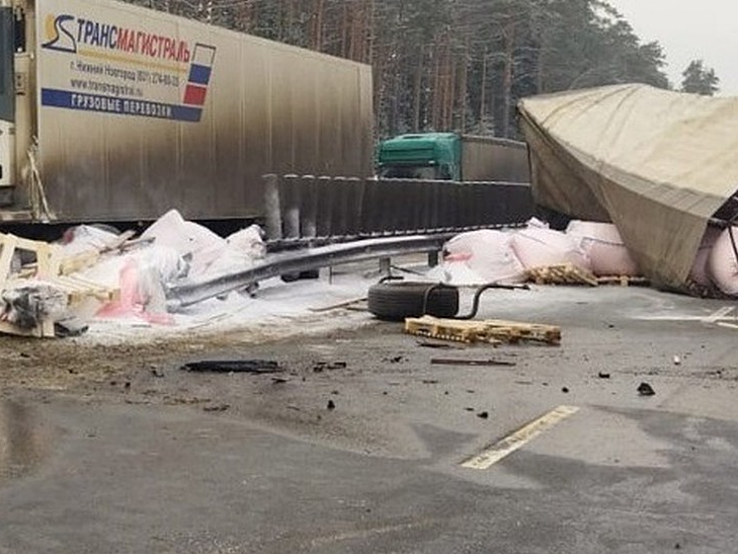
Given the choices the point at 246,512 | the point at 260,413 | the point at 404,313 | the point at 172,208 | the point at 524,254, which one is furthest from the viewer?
the point at 524,254

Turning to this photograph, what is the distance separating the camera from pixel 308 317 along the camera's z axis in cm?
1258

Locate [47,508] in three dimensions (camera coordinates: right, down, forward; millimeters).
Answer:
(-1537, 1109, 5080)

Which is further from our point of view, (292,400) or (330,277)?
(330,277)

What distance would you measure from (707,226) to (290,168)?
6512mm

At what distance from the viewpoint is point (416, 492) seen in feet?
18.1

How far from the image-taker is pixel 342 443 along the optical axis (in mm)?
6578

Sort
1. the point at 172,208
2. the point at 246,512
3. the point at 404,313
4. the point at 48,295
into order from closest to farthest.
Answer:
the point at 246,512 < the point at 48,295 < the point at 404,313 < the point at 172,208

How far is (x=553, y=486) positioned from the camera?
5714mm

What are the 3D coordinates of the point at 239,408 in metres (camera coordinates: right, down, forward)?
(-0.90, 0.92, 7.50)

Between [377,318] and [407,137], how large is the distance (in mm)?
20685

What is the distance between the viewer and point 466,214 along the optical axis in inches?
823

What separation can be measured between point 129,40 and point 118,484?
9.63m

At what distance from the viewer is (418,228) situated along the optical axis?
18678 millimetres

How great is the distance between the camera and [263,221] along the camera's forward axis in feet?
52.4

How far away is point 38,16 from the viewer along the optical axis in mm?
12343

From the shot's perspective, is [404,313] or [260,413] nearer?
[260,413]

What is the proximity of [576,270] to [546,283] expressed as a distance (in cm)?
61

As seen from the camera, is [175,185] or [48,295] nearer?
[48,295]

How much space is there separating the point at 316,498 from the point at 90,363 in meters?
4.24

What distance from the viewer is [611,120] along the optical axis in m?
19.8

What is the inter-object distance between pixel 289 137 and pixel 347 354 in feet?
27.8

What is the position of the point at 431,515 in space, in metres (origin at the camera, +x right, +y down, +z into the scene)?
(0.29, 1.12, 5.15)
